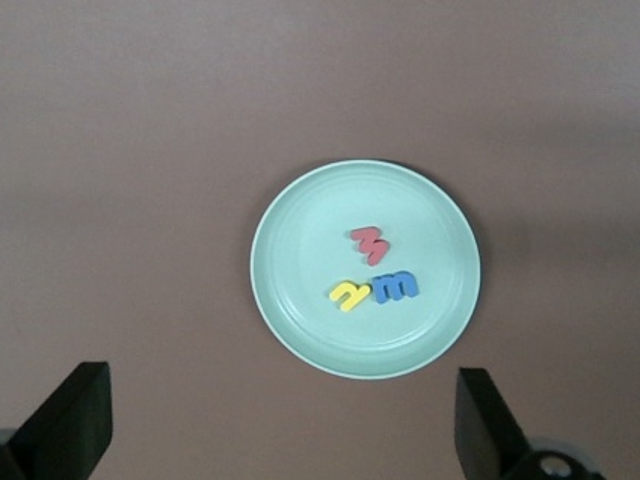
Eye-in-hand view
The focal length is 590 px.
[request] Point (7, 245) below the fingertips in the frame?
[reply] No.
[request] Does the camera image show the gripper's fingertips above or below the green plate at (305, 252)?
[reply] In the camera image, the gripper's fingertips are below the green plate at (305, 252).
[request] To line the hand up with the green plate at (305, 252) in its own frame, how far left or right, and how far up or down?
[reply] Shift 0.2 inches to the left and 1.6 inches down.
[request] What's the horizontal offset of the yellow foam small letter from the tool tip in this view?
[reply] My estimate is 1.6 inches to the right.
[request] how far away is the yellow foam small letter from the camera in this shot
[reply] I'd estimate 20.8 inches.
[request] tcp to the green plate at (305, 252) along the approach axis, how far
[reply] 14.5 inches along the approach axis.
